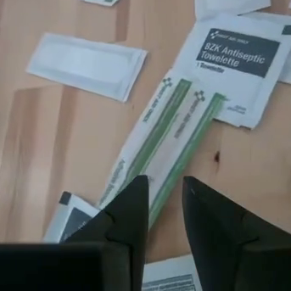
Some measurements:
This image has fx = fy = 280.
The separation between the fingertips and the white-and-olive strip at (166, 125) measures 4 cm.
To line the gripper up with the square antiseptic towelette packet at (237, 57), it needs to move 4 cm to the right.
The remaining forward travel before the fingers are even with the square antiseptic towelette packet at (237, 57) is 5 cm.
